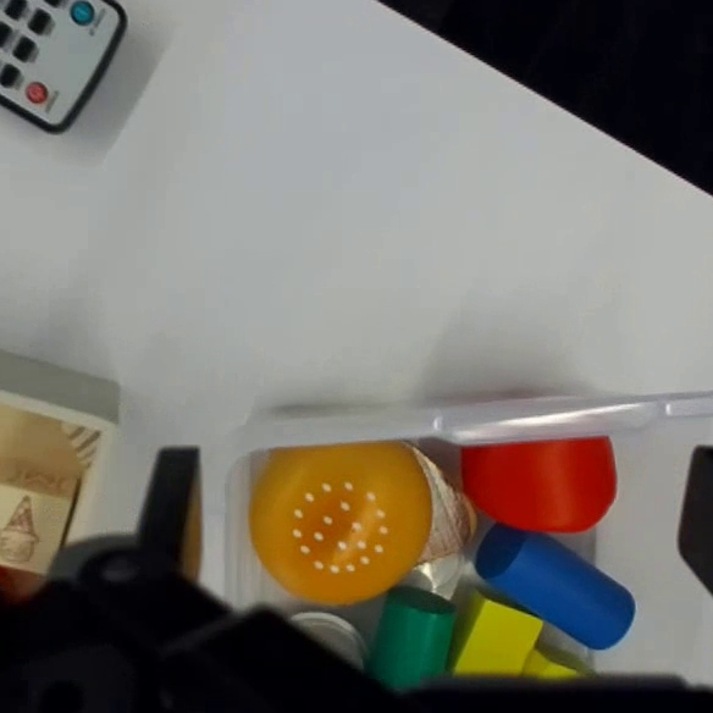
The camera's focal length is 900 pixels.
[request] Would the blue cylinder at <537, 573> go between two walls 0.05 meters apart? (yes/no)
[reply] yes
[request] how big is the blue cylinder at <537, 573> lengthwise
Use meters.
[reply] 0.067 meters
